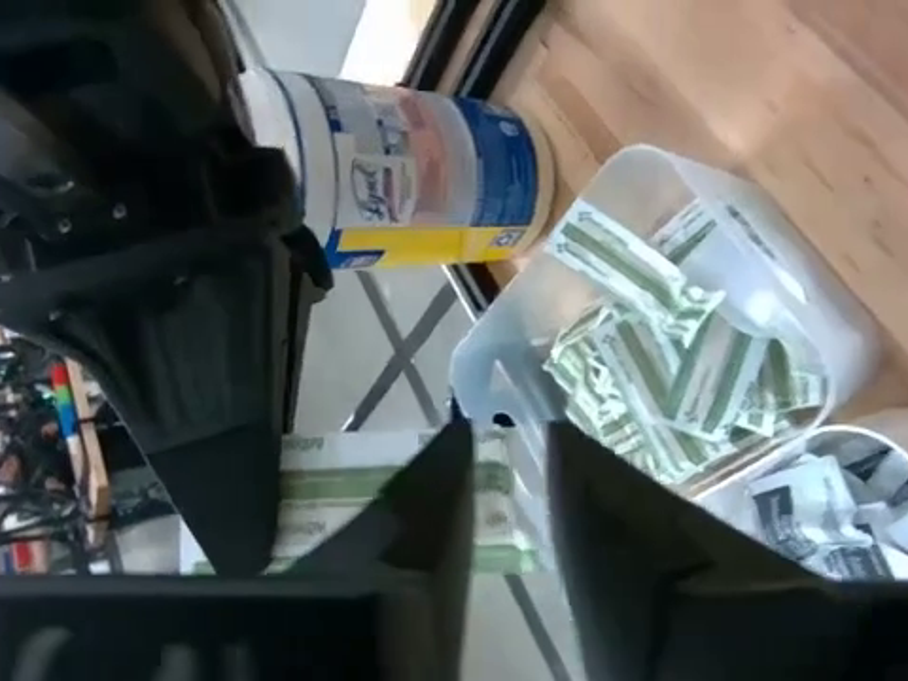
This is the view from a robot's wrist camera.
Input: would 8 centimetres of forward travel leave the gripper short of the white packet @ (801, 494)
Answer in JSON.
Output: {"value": true}
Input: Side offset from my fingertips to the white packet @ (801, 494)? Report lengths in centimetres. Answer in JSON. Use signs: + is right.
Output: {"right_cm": 13}
